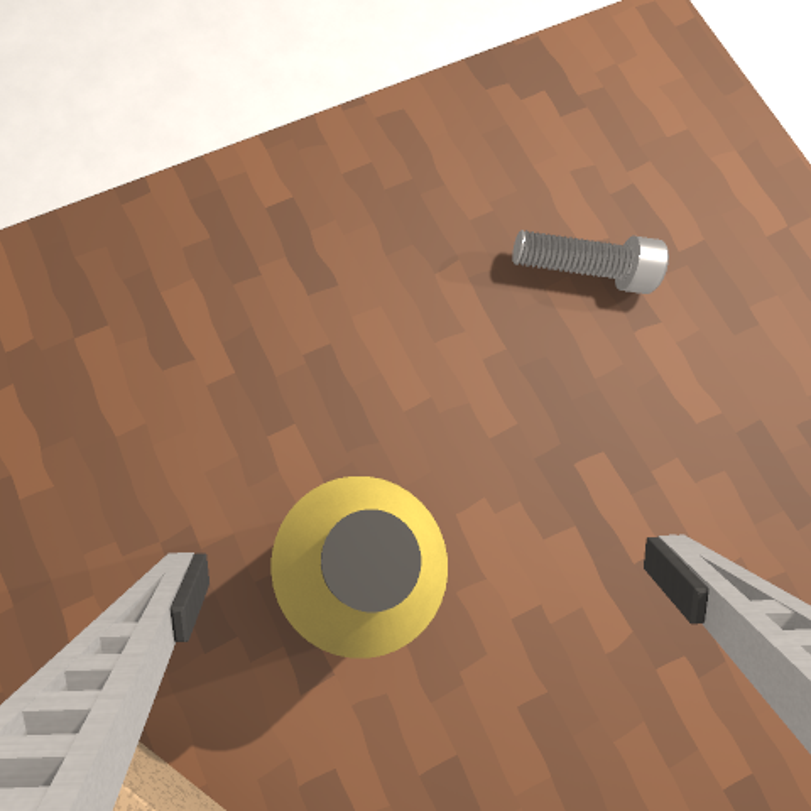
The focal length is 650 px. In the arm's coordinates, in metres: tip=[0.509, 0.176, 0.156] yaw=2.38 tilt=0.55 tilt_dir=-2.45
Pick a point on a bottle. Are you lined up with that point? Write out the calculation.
Bottle: pixel (359, 566)
Spot straight below the gripper: (366, 571)
Offset right in the image ~ -0.002 m
Offset up in the image ~ 0.001 m
Image right, in the arm's axes = (cos(yaw), sin(yaw)) = (cos(2.38), sin(2.38)) = (-0.724, 0.690)
Image up, in the arm's axes = (-sin(yaw), cos(yaw)) = (-0.690, -0.724)
Move = offset right * image right + offset up * image up = -0.002 * (-0.724, 0.690) + 0.001 * (-0.690, -0.724) = (0.001, -0.002) m
Goal = tip + move = (0.509, 0.176) + (0.001, -0.002) = (0.510, 0.174) m
Distance to move = sqrt(0.001**2 + (-0.002)**2) = 0.002 m
Lined up (within 0.02 m)? 0.002 < 0.02, so yes
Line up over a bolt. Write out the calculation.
Bolt: pixel (597, 259)
Spot straight below the gripper: (366, 571)
Offset right in the image ~ 0.148 m
Offset up in the image ~ 0.168 m
Image right, in the arm's axes = (cos(yaw), sin(yaw)) = (cos(2.38), sin(2.38)) = (-0.724, 0.690)
Image up, in the arm's axes = (-sin(yaw), cos(yaw)) = (-0.690, -0.724)
Move = offset right * image right + offset up * image up = 0.148 * (-0.724, 0.690) + 0.168 * (-0.690, -0.724) = (-0.223, -0.020) m
Goal = tip + move = (0.509, 0.176) + (-0.223, -0.020) = (0.286, 0.156) m
Distance to move = sqrt((-0.223)**2 + (-0.020)**2) = 0.224 m
Lined up to begin with (within 0.02 m)? 0.224 >= 0.02, so no
